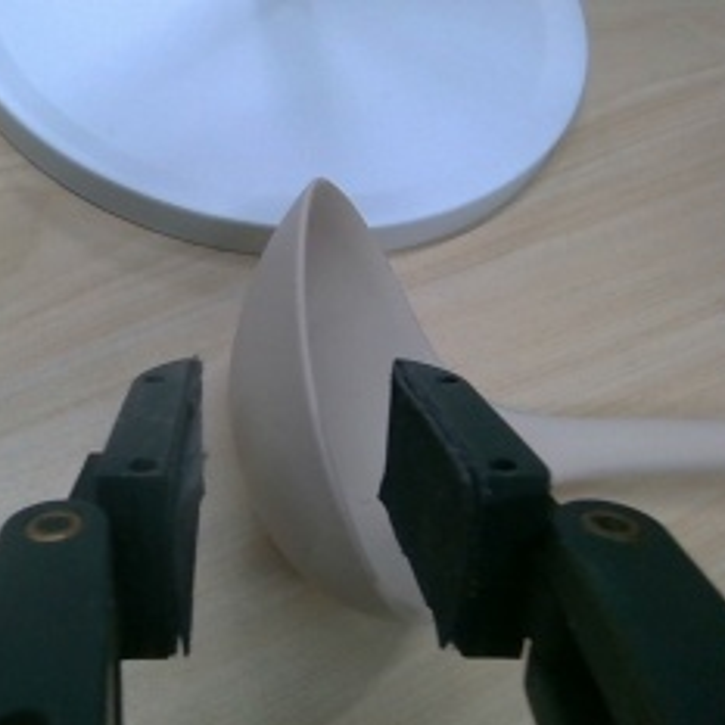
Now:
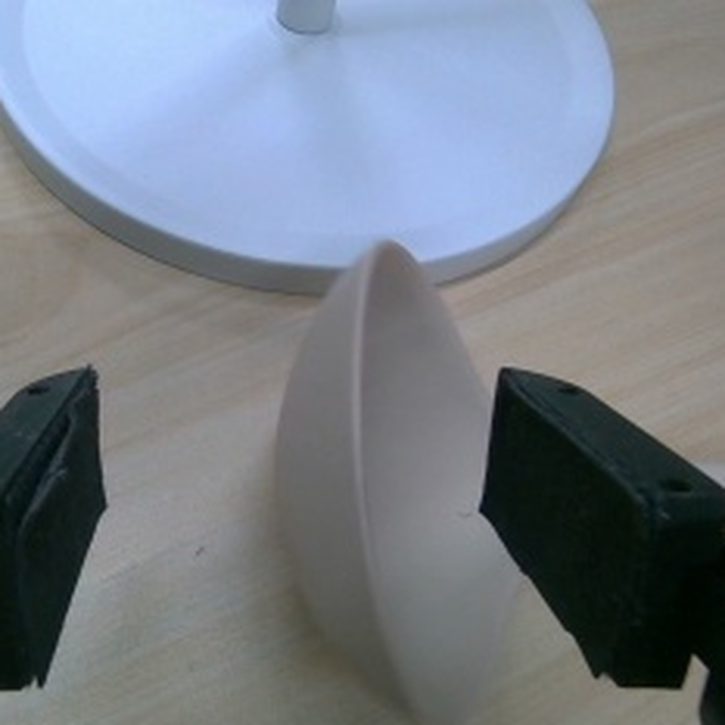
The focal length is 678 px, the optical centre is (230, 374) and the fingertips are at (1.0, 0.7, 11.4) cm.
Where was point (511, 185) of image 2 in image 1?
[478, 152]
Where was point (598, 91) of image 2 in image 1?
[572, 57]
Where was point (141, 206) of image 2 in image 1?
[107, 164]
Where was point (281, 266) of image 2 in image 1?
[247, 226]
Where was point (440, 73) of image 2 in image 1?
[414, 38]
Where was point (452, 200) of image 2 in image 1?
[419, 165]
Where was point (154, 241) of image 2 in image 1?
[117, 198]
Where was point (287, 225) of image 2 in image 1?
[253, 186]
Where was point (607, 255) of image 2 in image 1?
[573, 224]
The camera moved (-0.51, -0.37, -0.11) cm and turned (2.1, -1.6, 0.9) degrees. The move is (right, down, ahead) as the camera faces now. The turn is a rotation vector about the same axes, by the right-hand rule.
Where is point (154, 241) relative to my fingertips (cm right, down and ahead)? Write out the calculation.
Same point in image 1: (117, 198)
Lens distortion: small
With the camera's turn undone = (117, 198) rotated by (-2.1, 1.6, -0.9) degrees = (135, 227)
Disparity in x = 135 - 154 = -19 px
Pixels from centre = 135 - 230 = -95 px
Depth = (focal length * move right - pixels from centre * move ahead) / disparity = (678 * (-0.51) - (-95) * (-0.11)) / (-19) = (-345.78 - 10.45) / (-19) = -356.23 / (-19) = 18.7 cm
Right of the camera = (x - centre x) * depth / focal length = (154 - 230) * 18.7 / 678 = -2.1 cm
Down from the camera = (y - centre y) * depth / focal length = (241 - 374) * 18.7 / 678 = -3.7 cm
Offset = (right, down, depth) - fingertips = (-2.1, -3.7, 18.7) - (1.0, 0.7, 11.4) = (-3.1, -4.4, 7.3) cm
Between the fingers? no
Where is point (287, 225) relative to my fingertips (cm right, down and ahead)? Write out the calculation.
Same point in image 1: (253, 186)
Lens distortion: small
With the camera's turn undone = (253, 186) rotated by (-2.1, 1.6, -0.9) degrees = (269, 212)
Disparity in x = 269 - 287 = -18 px
Pixels from centre = 269 - 230 = 39 px
Depth = (focal length * move right - pixels from centre * move ahead) / disparity = (678 * (-0.51) - 39 * (-0.11)) / (-18) = (-345.78 - (-4.29)) / (-18) = -341.49 / (-18) = 19.0 cm
Right of the camera = (x - centre x) * depth / focal length = (287 - 230) * 19.0 / 678 = 1.6 cm
Down from the camera = (y - centre y) * depth / focal length = (225 - 374) * 19.0 / 678 = -4.2 cm
Offset = (right, down, depth) - fingertips = (1.6, -4.2, 19.0) - (1.0, 0.7, 11.4) = (0.6, -4.9, 7.6) cm
Between the fingers? no
